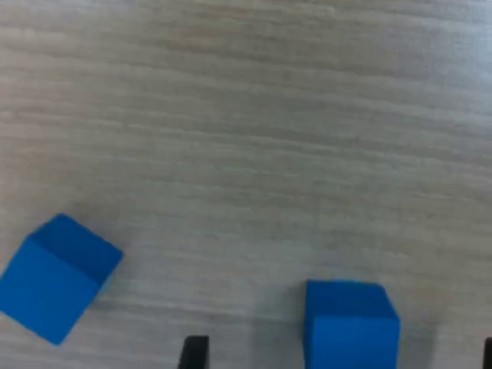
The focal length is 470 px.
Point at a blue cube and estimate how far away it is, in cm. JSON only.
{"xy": [62, 264], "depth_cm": 13.6}
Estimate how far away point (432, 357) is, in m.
0.170
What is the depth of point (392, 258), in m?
0.161
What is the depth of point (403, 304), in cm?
16.5
